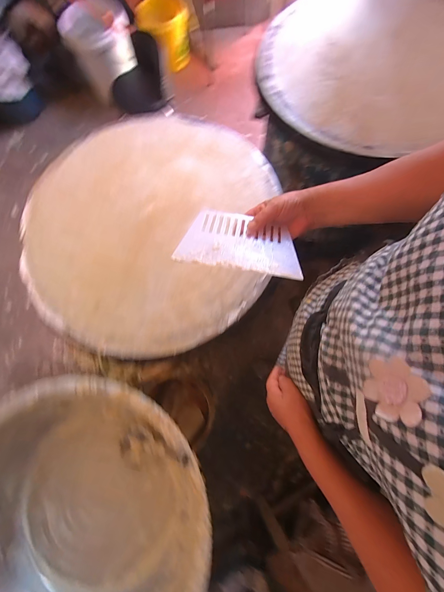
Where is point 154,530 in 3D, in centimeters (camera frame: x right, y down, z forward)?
(-20.5, 71.0, 76.3)

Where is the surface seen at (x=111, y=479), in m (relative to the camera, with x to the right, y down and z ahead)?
(-0.357, 0.595, 0.819)

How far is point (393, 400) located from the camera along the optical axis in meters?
0.16

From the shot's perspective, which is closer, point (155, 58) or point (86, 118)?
point (155, 58)

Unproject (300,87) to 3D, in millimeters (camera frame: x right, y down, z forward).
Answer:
(211, -559, 675)

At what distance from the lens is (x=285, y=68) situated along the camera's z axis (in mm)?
695

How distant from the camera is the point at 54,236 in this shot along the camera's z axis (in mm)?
564

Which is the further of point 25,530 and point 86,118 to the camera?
point 86,118

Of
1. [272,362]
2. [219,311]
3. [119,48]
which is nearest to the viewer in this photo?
[219,311]

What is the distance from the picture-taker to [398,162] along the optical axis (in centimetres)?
32.5

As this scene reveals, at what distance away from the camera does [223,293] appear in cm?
54.0

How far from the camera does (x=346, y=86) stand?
0.66 meters

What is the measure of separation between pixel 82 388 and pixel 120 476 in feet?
1.69

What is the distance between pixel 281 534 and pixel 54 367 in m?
1.16

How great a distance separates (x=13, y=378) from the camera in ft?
4.02

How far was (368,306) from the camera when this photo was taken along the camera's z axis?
232 millimetres

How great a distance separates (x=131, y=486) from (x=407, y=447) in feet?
3.14

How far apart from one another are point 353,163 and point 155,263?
55.3cm

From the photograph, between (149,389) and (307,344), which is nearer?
(307,344)

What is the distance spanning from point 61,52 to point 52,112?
32.1cm

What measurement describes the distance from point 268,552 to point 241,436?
1.281ft

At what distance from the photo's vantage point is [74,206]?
0.57 meters

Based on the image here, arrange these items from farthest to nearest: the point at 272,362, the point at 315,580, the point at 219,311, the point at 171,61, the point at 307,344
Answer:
the point at 171,61, the point at 272,362, the point at 315,580, the point at 219,311, the point at 307,344
